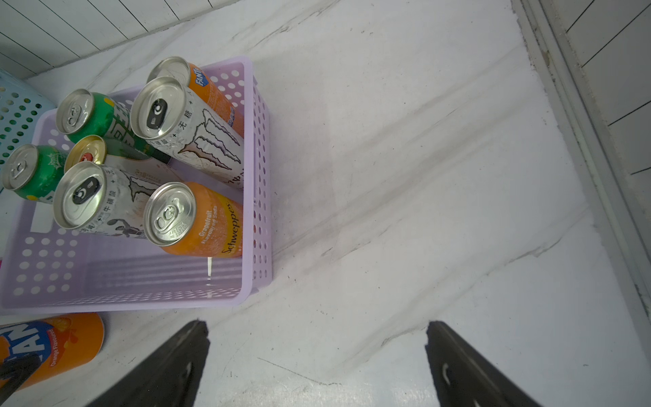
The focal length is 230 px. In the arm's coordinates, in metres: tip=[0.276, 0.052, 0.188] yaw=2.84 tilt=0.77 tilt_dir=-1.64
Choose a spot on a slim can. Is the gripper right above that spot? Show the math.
Slim can: at (193, 219)
Where the gripper would land: (351, 297)
Offset right in the image: about -0.122 m
Offset up in the image: about 0.064 m
Image right, in the arm's axes = (cos(yaw), sin(yaw)) = (cos(2.84), sin(2.84)) = (-0.955, 0.297)
Image up, in the arm's axes = (-sin(yaw), cos(yaw)) = (-0.297, -0.955)
Move = offset right * image right + offset up * image up = -0.122 * (-0.955, 0.297) + 0.064 * (-0.297, -0.955) = (0.098, -0.097) m
New position = tip + move = (0.276, 0.052) + (0.098, -0.097) = (0.374, -0.045) m
Distance to move = sqrt(0.098^2 + (-0.097)^2) = 0.138 m
Lined up (within 0.02 m)? 0.138 >= 0.02, so no
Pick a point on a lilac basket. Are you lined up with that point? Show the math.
Lilac basket: at (64, 272)
Where the gripper would land: (351, 297)
Offset right in the image: about -0.407 m
Offset up in the image: about 0.021 m
Image right, in the arm's axes = (cos(yaw), sin(yaw)) = (cos(2.84), sin(2.84)) = (-0.955, 0.297)
Image up, in the arm's axes = (-sin(yaw), cos(yaw)) = (-0.297, -0.955)
Move = offset right * image right + offset up * image up = -0.407 * (-0.955, 0.297) + 0.021 * (-0.297, -0.955) = (0.382, -0.141) m
New position = tip + move = (0.276, 0.052) + (0.382, -0.141) = (0.658, -0.089) m
Distance to move = sqrt(0.382^2 + (-0.141)^2) = 0.407 m
Lined up (within 0.02 m)? 0.407 >= 0.02, so no
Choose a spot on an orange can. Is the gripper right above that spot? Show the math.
Orange can: at (173, 66)
Where the gripper would land: (351, 297)
Offset right in the image: about -0.170 m
Offset up in the image: about 0.217 m
Image right, in the arm's axes = (cos(yaw), sin(yaw)) = (cos(2.84), sin(2.84)) = (-0.955, 0.297)
Image up, in the arm's axes = (-sin(yaw), cos(yaw)) = (-0.297, -0.955)
Move = offset right * image right + offset up * image up = -0.170 * (-0.955, 0.297) + 0.217 * (-0.297, -0.955) = (0.098, -0.258) m
New position = tip + move = (0.276, 0.052) + (0.098, -0.258) = (0.374, -0.206) m
Distance to move = sqrt(0.098^2 + (-0.258)^2) = 0.276 m
Lined up (within 0.02 m)? 0.276 >= 0.02, so no
